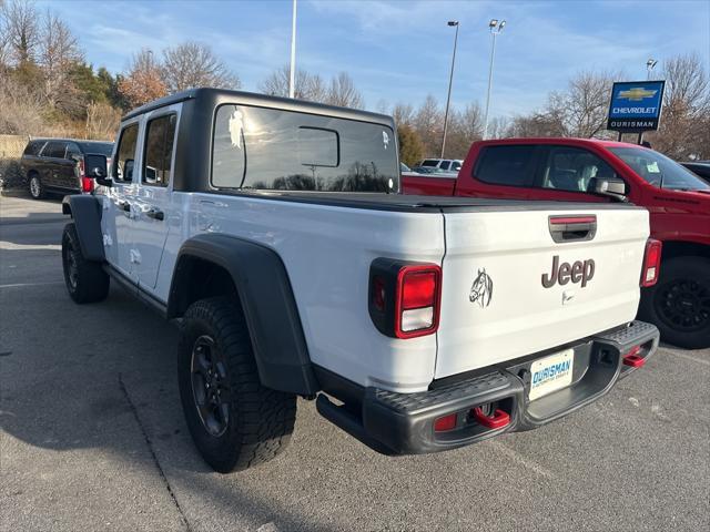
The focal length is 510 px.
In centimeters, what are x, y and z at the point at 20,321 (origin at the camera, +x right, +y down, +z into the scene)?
(-319, 53, 482)

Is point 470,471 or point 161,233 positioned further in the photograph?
point 161,233

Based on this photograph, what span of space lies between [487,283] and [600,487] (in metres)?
1.51

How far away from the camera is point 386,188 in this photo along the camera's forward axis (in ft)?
13.7

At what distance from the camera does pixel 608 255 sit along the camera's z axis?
251 centimetres

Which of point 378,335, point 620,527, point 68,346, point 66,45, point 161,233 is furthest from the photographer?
point 66,45

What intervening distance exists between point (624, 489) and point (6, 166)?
65.6ft

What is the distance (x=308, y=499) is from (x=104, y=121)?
1182 inches

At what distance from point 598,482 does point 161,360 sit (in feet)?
10.5

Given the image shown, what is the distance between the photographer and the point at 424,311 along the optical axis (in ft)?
5.95

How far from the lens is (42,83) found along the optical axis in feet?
119

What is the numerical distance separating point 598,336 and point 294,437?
1.80 m

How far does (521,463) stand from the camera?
2852 millimetres

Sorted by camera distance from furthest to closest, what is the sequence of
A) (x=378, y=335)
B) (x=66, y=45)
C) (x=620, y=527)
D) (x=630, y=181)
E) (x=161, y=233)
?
(x=66, y=45) → (x=630, y=181) → (x=161, y=233) → (x=620, y=527) → (x=378, y=335)

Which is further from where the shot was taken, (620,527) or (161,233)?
(161,233)

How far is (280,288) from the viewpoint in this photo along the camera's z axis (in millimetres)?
2189

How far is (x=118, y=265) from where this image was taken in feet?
14.7

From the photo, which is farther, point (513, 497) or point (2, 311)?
point (2, 311)

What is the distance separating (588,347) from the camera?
255cm

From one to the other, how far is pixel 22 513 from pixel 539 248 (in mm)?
2573

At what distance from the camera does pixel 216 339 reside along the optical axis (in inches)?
96.6

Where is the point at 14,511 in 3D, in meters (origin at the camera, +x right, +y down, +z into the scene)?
(-1.54, 1.12, 2.29)

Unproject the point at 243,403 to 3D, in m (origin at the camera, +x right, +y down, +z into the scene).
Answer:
(-0.51, 0.63, 2.32)
